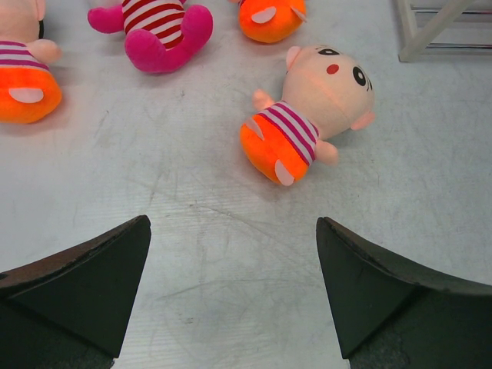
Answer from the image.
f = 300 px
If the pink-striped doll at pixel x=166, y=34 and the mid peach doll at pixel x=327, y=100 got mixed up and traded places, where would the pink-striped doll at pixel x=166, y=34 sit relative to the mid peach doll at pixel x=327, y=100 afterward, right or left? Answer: Right
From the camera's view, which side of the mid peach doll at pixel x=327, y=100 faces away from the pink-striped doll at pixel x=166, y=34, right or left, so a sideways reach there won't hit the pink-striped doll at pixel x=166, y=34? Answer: Right
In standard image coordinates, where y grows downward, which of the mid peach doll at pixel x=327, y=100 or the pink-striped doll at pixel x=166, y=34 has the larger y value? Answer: The mid peach doll
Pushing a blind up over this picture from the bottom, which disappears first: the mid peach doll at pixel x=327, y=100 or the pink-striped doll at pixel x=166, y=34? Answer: The mid peach doll
